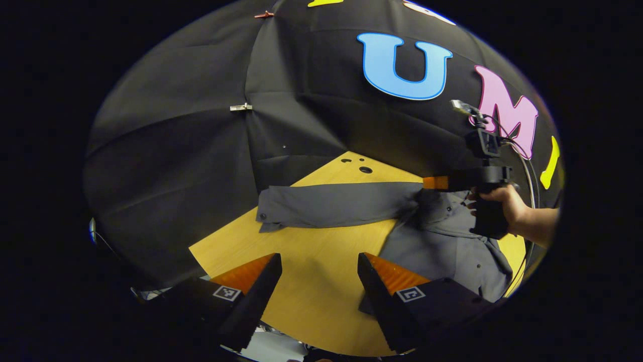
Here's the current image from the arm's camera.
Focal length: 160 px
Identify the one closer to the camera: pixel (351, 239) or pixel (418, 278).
When pixel (351, 239) and pixel (418, 278) are compared by distance to the camera, the closer is pixel (418, 278).
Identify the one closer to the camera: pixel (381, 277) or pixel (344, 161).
When pixel (381, 277) and pixel (344, 161) are compared by distance to the camera, the closer is pixel (381, 277).
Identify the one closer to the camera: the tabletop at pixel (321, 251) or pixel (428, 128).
When the tabletop at pixel (321, 251) and pixel (428, 128) are compared by distance to the camera, the closer is the tabletop at pixel (321, 251).
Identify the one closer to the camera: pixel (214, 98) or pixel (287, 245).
When pixel (214, 98) and pixel (287, 245) are compared by distance to the camera, the closer is pixel (287, 245).
